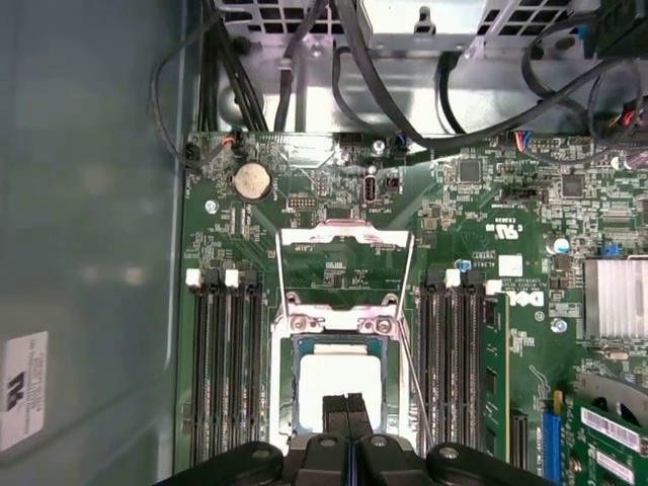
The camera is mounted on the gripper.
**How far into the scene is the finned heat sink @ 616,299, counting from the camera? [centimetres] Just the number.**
21.1

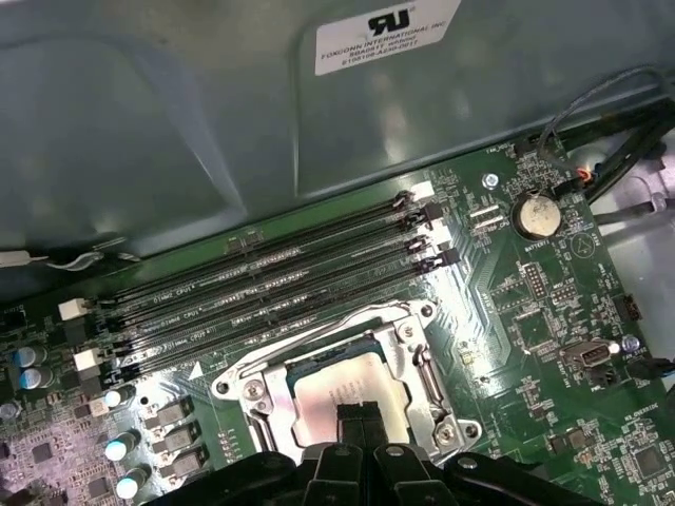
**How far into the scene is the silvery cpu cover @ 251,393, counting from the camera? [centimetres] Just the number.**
17.2

